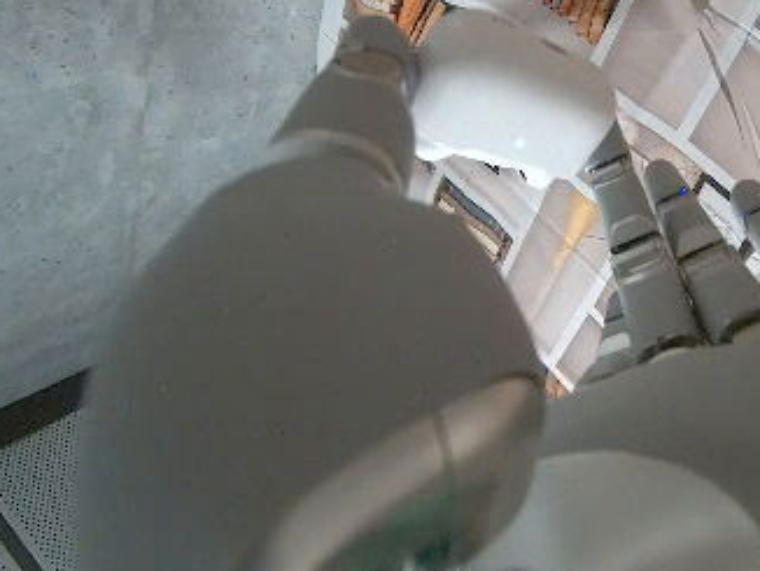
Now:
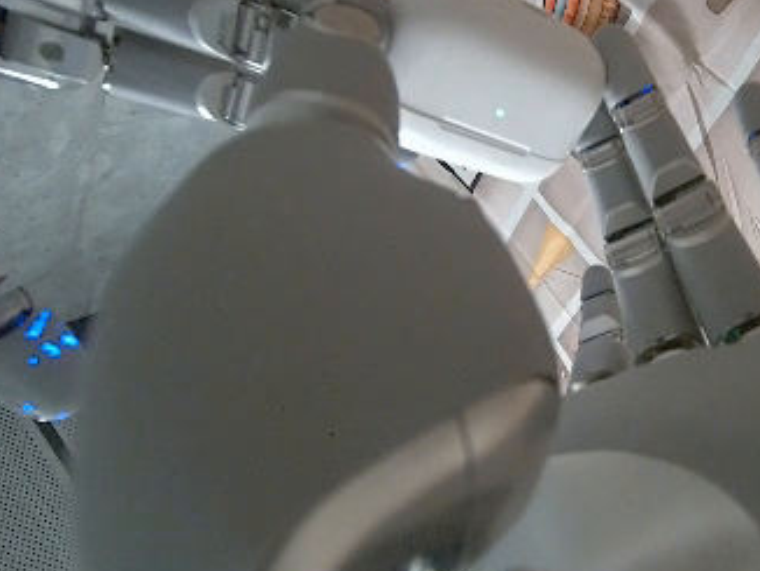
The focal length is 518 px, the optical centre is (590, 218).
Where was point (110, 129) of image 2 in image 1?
[150, 155]
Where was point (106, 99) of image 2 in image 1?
[143, 126]
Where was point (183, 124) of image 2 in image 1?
[216, 145]
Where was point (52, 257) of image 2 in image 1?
[111, 285]
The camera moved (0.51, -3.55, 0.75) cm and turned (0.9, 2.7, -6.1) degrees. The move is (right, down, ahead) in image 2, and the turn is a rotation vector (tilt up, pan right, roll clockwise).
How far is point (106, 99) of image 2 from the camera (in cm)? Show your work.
In image 1: (143, 126)
Lens distortion: small, but non-square pixels can throw off triangulation
Estimated depth ~ 89.3 cm
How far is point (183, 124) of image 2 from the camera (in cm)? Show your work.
In image 1: (216, 145)
Lens distortion: small, but non-square pixels can throw off triangulation
Estimated depth ~ 104.1 cm
